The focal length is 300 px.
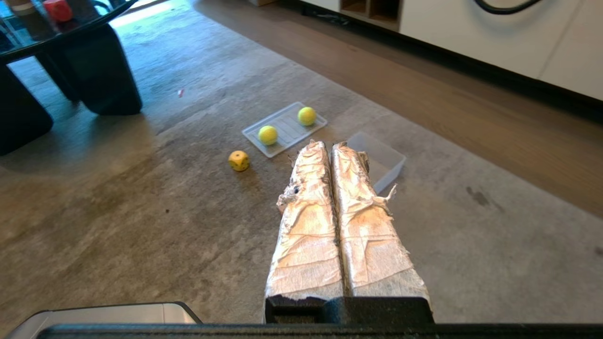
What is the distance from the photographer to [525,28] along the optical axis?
3.281 ft

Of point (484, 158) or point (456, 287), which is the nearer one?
point (456, 287)

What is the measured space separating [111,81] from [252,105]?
52.8 cm

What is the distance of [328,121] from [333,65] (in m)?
0.419

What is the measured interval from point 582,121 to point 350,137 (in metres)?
0.832

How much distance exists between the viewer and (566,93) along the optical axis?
1.117 meters

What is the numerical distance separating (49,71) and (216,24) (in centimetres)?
91.2

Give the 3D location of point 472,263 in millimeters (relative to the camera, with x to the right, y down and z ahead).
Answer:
(415, 226, 739)

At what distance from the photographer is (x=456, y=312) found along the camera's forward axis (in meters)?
0.668

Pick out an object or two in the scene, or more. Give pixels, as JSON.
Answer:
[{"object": "clear box", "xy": [391, 157]}]

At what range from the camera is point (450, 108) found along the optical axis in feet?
3.765

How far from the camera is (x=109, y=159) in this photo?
108.1 centimetres

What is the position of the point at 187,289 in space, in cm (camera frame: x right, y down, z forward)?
(-28.5, 29.0, 74.4)

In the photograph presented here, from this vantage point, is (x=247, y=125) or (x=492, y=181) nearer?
(x=492, y=181)

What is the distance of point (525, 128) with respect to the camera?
3.439ft

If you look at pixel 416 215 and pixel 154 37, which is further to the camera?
pixel 154 37

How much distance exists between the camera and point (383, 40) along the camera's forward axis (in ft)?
5.087

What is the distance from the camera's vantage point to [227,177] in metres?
0.983
